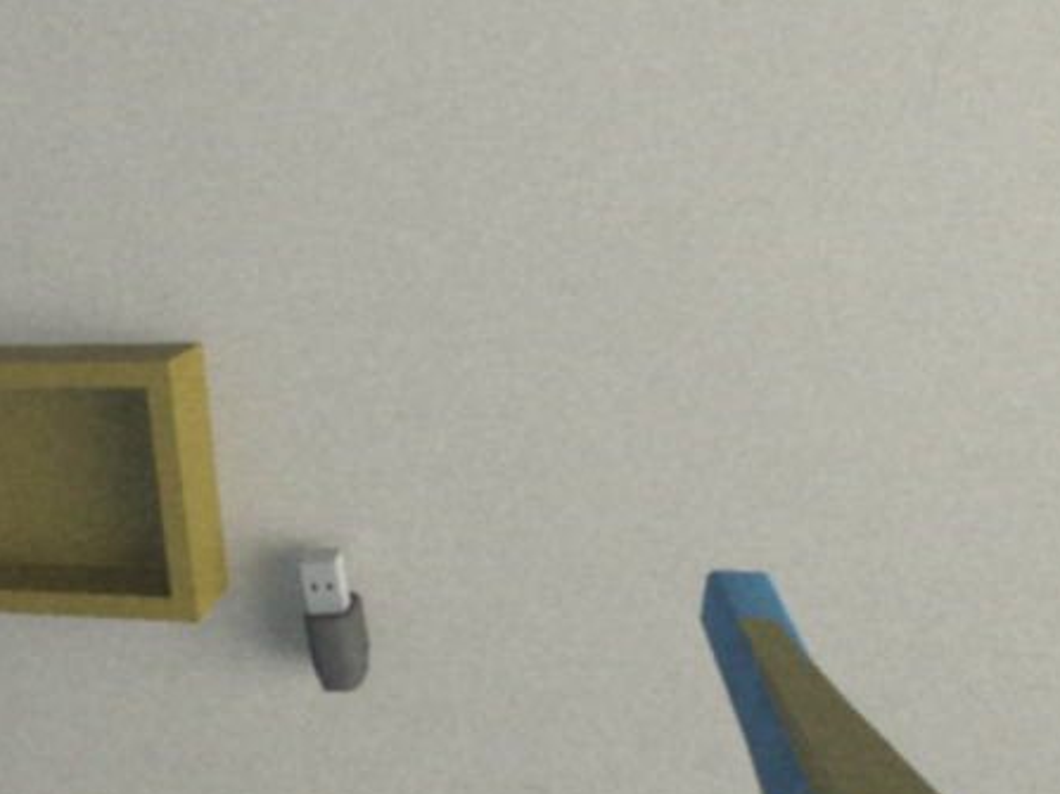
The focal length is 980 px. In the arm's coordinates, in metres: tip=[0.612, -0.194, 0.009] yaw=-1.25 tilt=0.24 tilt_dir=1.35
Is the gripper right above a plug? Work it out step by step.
Plug: pixel (335, 622)
Where the gripper would land: (471, 369)
Error right in the image ≈ -0.025 m
Error up in the image ≈ -0.055 m
Image right, in the arm's axes = (cos(yaw), sin(yaw)) = (cos(-1.25), sin(-1.25)) = (0.315, -0.949)
Image up, in the arm's axes = (-sin(yaw), cos(yaw)) = (0.949, 0.315)
Move = error right × image right + error up × image up = -0.025 × (0.315, -0.949) + (-0.055) × (0.949, 0.315) = (-0.060, 0.006) m
Goal = tip + move = (0.612, -0.194) + (-0.060, 0.006) = (0.552, -0.188) m
Distance to move = √((-0.060)² + 0.006²) = 0.060 m
Lined up (within 0.02 m)? 0.060 ≥ 0.02, so no
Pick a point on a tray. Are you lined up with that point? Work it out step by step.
Tray: pixel (15, 472)
Where the gripper would land: (471, 369)
Error right in the image ≈ -0.107 m
Error up in the image ≈ -0.036 m
Image right, in the arm's axes = (cos(yaw), sin(yaw)) = (cos(-1.25), sin(-1.25)) = (0.315, -0.949)
Image up, in the arm's axes = (-sin(yaw), cos(yaw)) = (0.949, 0.315)
Move = error right × image right + error up × image up = -0.107 × (0.315, -0.949) + (-0.036) × (0.949, 0.315) = (-0.068, 0.090) m
Goal = tip + move = (0.612, -0.194) + (-0.068, 0.090) = (0.544, -0.104) m
Distance to move = √((-0.068)² + 0.090²) = 0.113 m
Lined up (within 0.02 m)? 0.113 ≥ 0.02, so no
